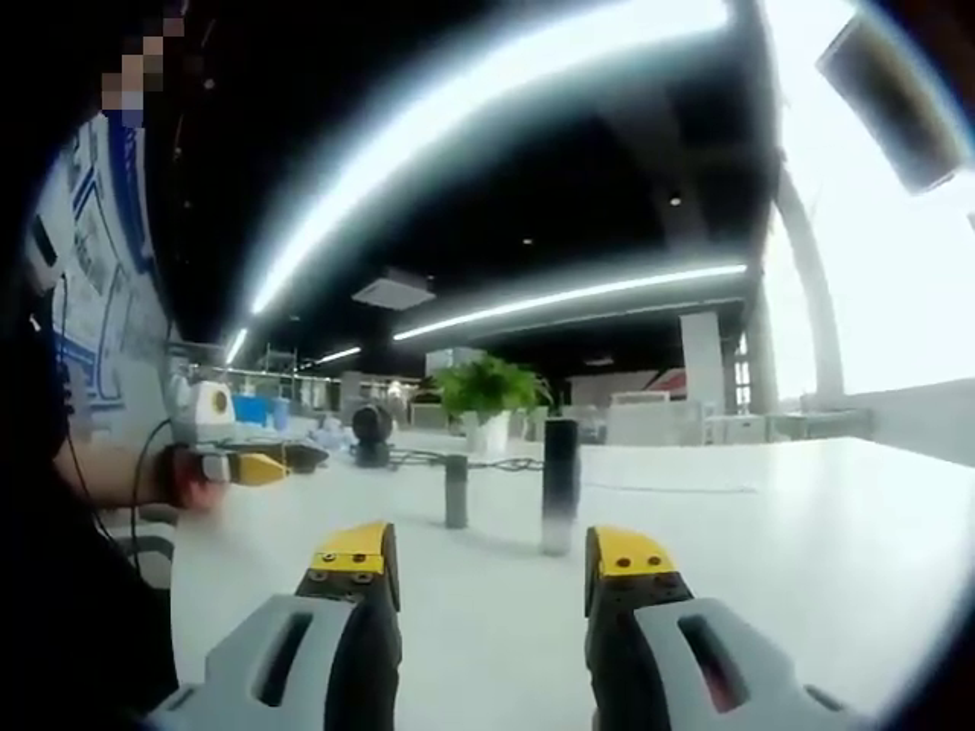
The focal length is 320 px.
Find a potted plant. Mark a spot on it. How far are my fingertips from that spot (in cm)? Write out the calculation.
Where the fingertips would meet: pixel (529, 509), depth ≈ 12.8 cm
Potted plant: pixel (482, 389), depth ≈ 98.7 cm
Forward = object depth − fingertip depth = 98.7 − 12.8 = 85.9 cm
Right of the fingertips ≈ -7.4 cm
Down from the fingertips ≈ -1.9 cm
Straight-line distance = √(forward² + right² + down²) = √(85.9² + (-7.4)² + (-1.9)²) = 86.2 cm
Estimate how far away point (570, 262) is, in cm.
353.8
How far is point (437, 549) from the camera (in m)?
0.27
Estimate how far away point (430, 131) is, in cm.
170.2
